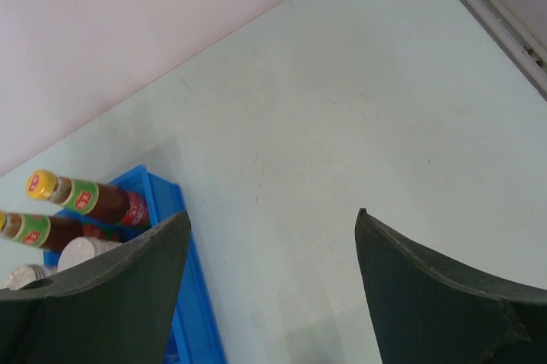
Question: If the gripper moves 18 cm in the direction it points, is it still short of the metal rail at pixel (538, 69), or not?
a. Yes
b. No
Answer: a

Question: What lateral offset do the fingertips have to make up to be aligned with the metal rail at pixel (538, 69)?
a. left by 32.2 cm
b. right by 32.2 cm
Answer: b

